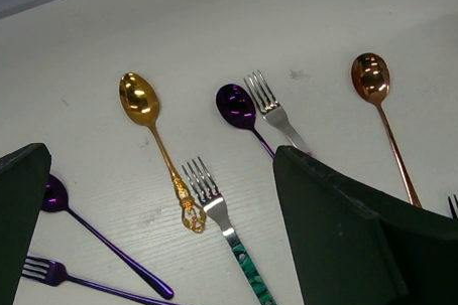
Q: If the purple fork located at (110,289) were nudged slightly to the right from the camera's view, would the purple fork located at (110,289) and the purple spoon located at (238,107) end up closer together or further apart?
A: Closer together
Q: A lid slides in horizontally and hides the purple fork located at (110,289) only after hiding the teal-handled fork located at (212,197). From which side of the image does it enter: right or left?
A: Right
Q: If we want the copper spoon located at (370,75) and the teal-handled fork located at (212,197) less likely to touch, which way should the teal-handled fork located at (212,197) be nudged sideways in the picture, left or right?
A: Left
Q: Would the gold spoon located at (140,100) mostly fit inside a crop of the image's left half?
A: Yes
